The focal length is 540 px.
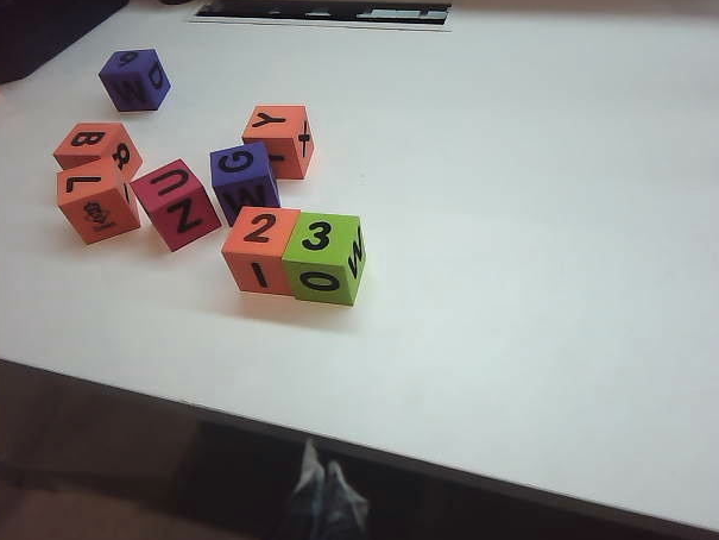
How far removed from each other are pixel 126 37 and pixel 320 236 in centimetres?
56.6

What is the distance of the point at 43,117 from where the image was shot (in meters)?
0.67

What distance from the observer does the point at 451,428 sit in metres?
0.35

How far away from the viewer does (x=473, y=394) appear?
366mm

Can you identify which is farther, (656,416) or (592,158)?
(592,158)

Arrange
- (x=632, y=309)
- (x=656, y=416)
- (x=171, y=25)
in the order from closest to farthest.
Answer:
(x=656, y=416), (x=632, y=309), (x=171, y=25)

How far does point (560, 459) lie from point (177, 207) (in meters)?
0.35

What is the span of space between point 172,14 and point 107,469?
0.91m

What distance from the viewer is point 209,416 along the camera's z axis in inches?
15.47

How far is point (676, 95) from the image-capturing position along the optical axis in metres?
0.54

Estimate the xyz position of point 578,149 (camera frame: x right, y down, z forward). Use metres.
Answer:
(0.207, -0.114, 0.509)

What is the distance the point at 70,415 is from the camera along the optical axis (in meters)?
1.26

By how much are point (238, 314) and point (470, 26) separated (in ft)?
1.58

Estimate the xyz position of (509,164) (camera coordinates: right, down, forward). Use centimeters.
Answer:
(14.2, -9.9, 50.8)

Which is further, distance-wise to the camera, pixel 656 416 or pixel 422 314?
pixel 422 314

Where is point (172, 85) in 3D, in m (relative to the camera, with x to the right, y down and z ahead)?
(-0.232, -0.230, 0.681)

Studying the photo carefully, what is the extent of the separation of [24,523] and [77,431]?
203mm

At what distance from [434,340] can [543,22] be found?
1.574ft

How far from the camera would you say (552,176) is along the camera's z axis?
0.49 meters

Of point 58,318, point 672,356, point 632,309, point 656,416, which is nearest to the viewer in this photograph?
point 656,416

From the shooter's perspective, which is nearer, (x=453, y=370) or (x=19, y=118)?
(x=453, y=370)

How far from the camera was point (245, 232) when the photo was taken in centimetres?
42.4

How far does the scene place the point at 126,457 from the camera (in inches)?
46.41
